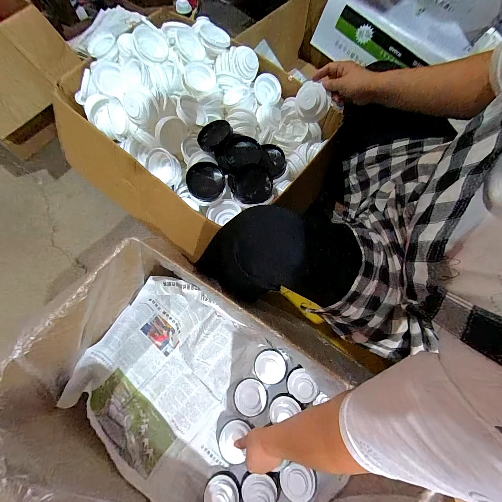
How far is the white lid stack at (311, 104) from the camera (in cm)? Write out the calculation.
Edge pixels: (312, 80), (312, 123)
Physical size ≈ 9.6 cm
Size in the image = 123 - 80 = 43 px
Focal length ≈ 230 px
Depth = focal length × physical size / size in the image = 230 × 9.6 / 43 = 51.3 cm
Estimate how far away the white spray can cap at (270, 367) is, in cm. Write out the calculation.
Edge pixels: (269, 348), (269, 385)
Physical size ≈ 10.0 cm
Size in the image = 385 - 348 = 37 px
Depth = focal length × physical size / size in the image = 230 × 10.0 / 37 = 62.2 cm
